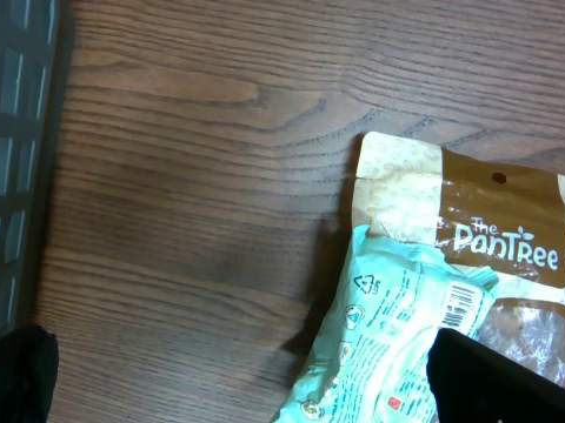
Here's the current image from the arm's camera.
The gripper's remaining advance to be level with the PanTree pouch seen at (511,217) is 10 cm.
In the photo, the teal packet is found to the right of the gripper.
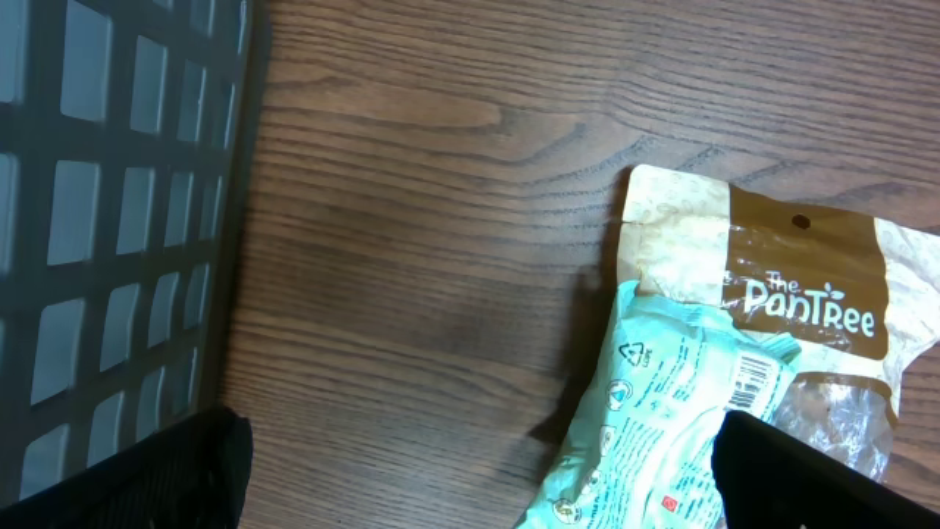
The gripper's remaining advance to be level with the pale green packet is 7 cm.
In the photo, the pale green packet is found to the right of the gripper.
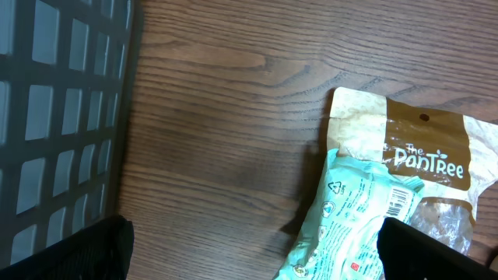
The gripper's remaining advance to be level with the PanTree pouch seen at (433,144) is 10 cm.
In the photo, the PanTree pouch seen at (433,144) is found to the right of the gripper.
